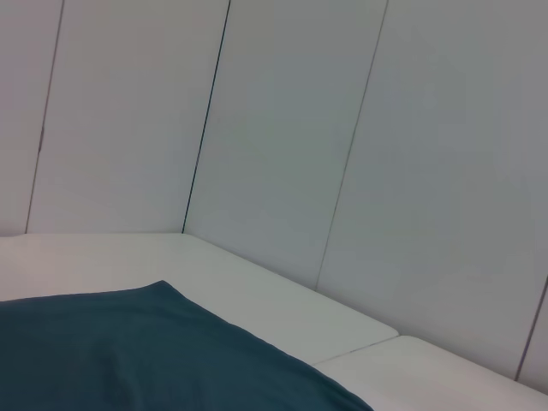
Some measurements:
1. Measure point (151, 312) to the shirt at (129, 351), straight line.
A. 189 millimetres
B. 126 millimetres
C. 84 millimetres
B
2. Tell me how far it is between point (159, 149) and point (136, 289).
A. 442 millimetres
B. 259 millimetres
C. 152 millimetres
A
3. For this image, determine the depth of the shirt at (129, 351).
A. 594 millimetres
B. 284 millimetres
A
4. Is point (159, 149) farther from the camera than point (151, 312)?
A. No
B. Yes
B
